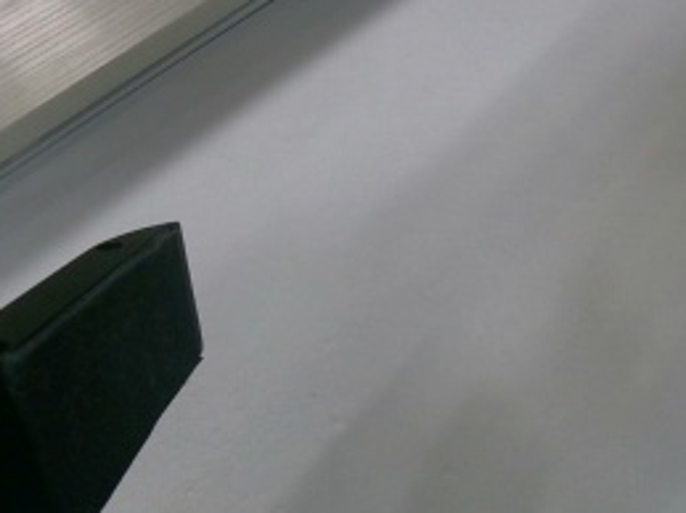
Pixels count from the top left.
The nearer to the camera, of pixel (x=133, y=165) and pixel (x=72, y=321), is pixel (x=72, y=321).
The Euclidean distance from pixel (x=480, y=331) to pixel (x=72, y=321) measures 10.0 cm.
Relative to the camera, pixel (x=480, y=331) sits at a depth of 14.5 cm.
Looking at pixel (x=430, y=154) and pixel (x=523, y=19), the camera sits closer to pixel (x=430, y=154).
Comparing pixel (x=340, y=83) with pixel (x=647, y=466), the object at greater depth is pixel (x=340, y=83).
